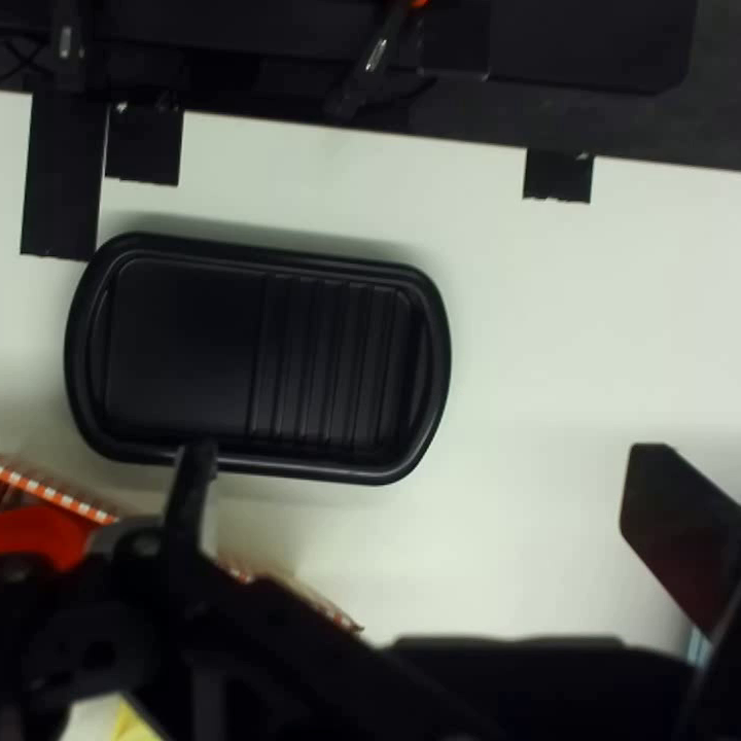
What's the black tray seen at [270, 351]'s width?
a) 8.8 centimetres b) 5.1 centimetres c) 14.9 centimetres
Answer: c
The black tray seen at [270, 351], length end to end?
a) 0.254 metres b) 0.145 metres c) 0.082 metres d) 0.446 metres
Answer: a
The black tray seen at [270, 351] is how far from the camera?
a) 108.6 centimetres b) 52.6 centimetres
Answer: b
